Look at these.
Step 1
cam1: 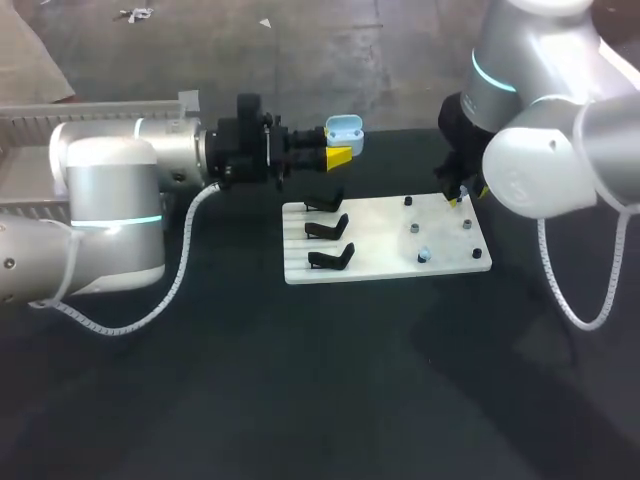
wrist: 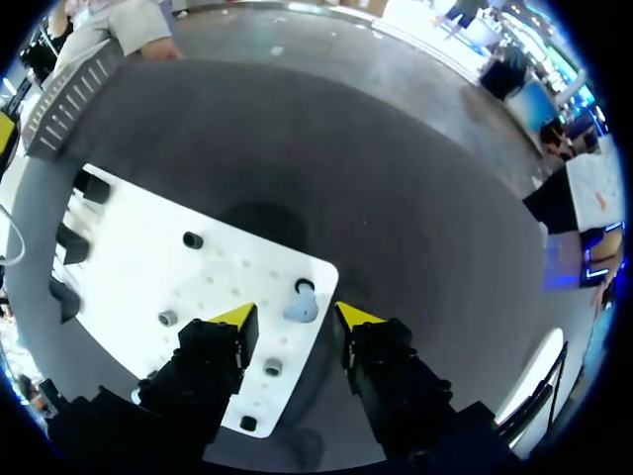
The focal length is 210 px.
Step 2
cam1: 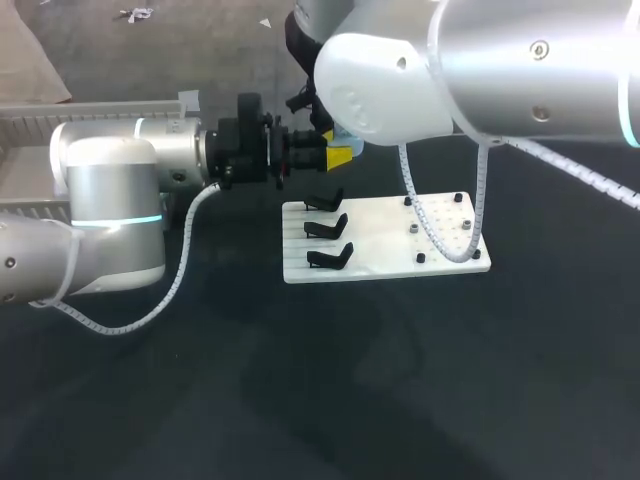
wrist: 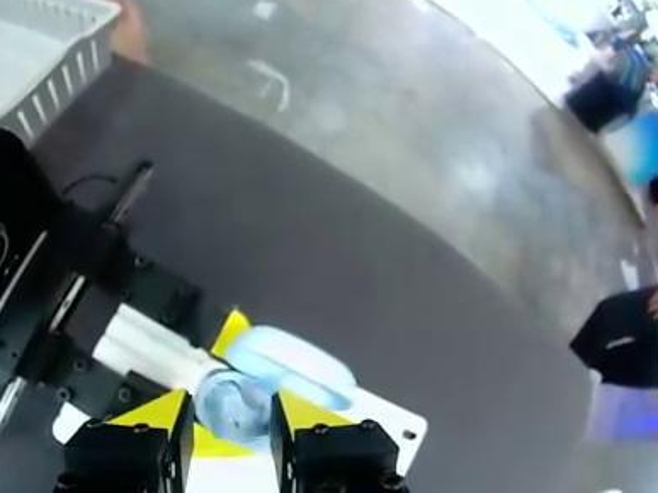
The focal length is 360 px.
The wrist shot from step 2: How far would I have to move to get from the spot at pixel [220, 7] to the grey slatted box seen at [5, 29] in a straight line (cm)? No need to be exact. 137
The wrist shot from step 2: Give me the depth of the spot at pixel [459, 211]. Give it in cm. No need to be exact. 142
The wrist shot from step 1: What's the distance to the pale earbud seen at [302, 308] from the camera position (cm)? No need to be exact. 10
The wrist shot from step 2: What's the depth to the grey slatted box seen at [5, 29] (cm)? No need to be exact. 26
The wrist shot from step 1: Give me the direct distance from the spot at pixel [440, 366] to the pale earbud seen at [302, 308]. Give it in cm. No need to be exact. 15
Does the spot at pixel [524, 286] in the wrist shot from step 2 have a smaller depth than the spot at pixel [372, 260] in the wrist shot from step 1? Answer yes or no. No
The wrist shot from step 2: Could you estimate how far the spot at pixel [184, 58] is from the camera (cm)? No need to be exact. 119
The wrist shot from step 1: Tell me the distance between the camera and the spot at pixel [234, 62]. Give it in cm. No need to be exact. 17
